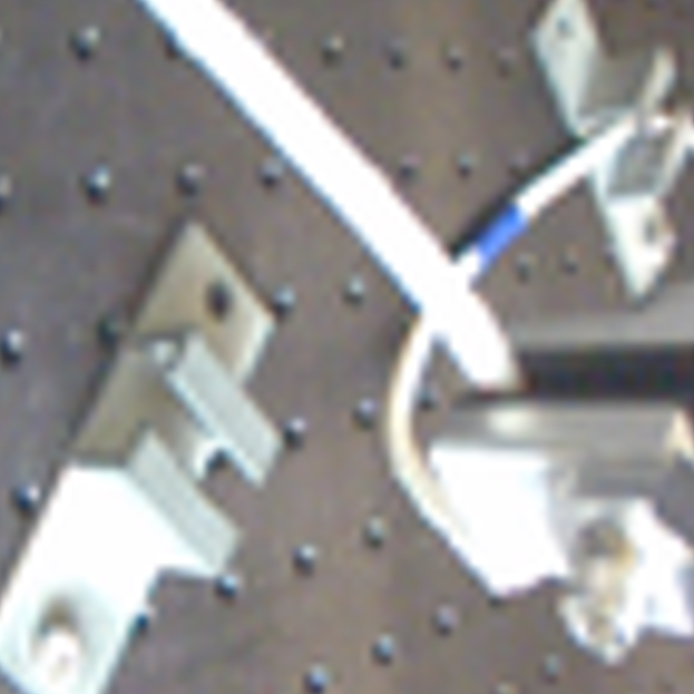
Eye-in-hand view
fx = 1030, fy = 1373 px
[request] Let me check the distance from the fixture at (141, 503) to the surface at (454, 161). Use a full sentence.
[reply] distance from the fixture at (141, 503) to the surface at (454, 161) is roughly 140 mm
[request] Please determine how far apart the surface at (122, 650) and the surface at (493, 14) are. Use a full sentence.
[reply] The real-world distance between the surface at (122, 650) and the surface at (493, 14) is approximately 187 mm.
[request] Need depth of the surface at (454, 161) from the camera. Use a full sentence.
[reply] The range from the camera to the surface at (454, 161) is 299 mm.
